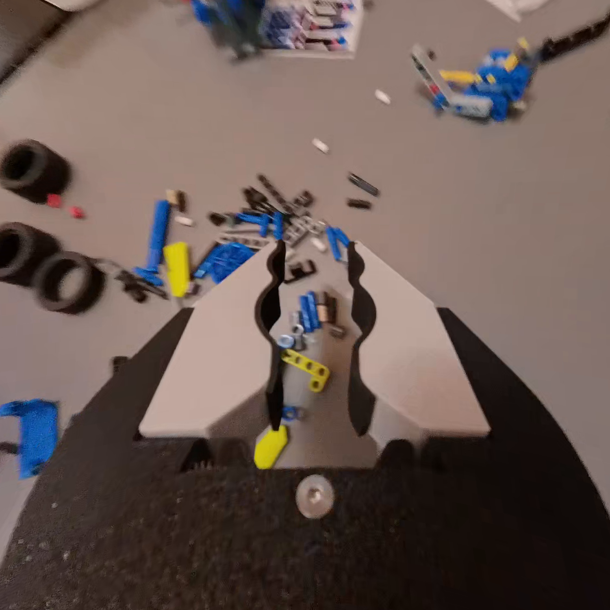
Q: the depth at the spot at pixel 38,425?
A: About 22 centimeters
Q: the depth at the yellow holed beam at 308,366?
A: About 20 centimeters
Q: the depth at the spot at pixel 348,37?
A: About 24 centimeters
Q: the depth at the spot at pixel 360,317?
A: About 11 centimeters
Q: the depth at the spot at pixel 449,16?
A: About 23 centimeters
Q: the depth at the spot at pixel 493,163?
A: About 20 centimeters
